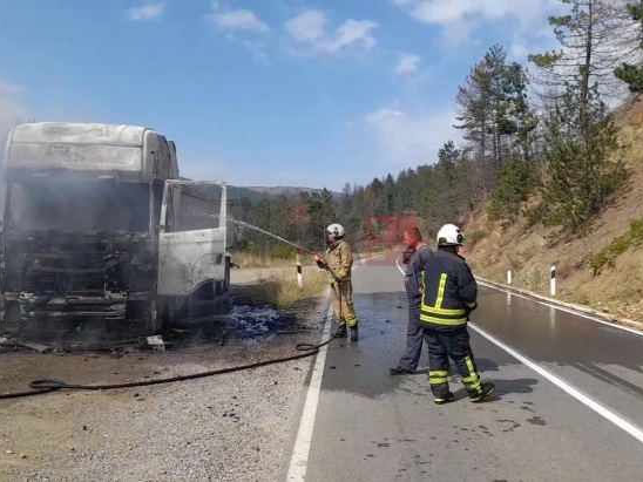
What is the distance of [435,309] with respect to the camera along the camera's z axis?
6.24 metres

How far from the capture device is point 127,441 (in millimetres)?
5089

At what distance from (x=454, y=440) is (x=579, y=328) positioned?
289 inches

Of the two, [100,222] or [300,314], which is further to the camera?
[300,314]

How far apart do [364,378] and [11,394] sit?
386 centimetres

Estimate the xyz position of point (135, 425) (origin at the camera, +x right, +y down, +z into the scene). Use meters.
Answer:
(-1.66, 1.65, 5.55)

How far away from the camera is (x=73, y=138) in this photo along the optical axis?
987 cm

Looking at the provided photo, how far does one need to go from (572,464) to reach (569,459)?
125 mm

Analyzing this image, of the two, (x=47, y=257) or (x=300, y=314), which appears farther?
(x=300, y=314)

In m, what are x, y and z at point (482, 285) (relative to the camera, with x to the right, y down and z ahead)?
(6.06, 1.68, 23.49)

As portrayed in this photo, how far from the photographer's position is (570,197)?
917 inches

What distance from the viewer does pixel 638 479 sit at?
14.1 feet

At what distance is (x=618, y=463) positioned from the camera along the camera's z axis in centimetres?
460

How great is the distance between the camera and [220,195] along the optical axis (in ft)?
37.8

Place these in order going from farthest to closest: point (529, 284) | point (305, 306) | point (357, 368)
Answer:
point (529, 284)
point (305, 306)
point (357, 368)

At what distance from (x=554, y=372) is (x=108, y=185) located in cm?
716

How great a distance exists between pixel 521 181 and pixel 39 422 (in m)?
29.6

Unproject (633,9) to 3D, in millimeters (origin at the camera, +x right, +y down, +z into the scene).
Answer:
(11066, -8213, 22290)

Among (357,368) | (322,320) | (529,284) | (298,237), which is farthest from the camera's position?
(298,237)

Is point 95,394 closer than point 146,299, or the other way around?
point 95,394

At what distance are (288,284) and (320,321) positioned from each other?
5762 millimetres

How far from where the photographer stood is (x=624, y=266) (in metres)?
17.0

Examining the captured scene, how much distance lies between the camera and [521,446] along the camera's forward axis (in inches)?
196
